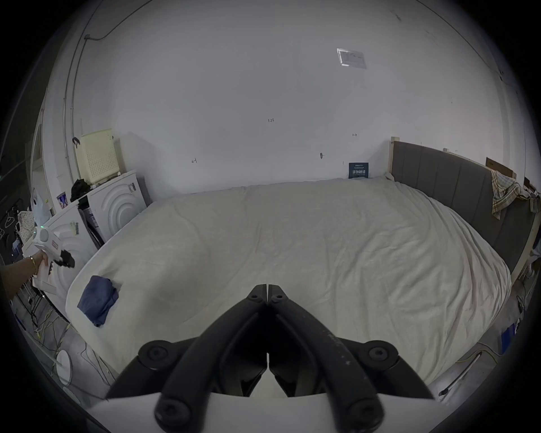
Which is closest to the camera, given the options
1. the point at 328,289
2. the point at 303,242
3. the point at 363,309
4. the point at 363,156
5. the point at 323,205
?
the point at 363,309

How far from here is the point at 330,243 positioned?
485mm

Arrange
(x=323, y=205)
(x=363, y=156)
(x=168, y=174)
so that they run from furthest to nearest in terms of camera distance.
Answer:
(x=168, y=174) → (x=363, y=156) → (x=323, y=205)

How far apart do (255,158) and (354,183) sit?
2.337 ft

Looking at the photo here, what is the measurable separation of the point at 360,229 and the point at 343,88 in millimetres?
1025

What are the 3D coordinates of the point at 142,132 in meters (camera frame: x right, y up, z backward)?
(-1.158, 0.765, -0.996)

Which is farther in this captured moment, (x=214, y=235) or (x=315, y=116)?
(x=315, y=116)

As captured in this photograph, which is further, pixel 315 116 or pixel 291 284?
pixel 315 116

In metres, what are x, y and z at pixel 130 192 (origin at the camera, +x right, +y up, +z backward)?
(-1.189, 0.213, -1.010)

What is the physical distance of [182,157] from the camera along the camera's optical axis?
3.673 ft

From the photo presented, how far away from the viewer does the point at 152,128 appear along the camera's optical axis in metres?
0.99

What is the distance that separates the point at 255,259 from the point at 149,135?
143.4 centimetres

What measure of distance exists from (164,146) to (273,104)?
0.94 m

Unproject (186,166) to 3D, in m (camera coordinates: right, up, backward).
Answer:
(-0.695, 0.413, -1.157)

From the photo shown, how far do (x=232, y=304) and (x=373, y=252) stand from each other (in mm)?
421

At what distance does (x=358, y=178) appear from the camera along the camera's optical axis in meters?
1.06

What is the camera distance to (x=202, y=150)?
1.09 meters

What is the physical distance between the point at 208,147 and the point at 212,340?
1.26 meters

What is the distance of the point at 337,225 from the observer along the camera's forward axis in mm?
565

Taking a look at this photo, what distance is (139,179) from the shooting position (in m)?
1.22

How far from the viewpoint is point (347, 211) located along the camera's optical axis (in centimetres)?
64.7

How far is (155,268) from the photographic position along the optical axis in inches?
17.59

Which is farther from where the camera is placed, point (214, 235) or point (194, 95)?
point (194, 95)
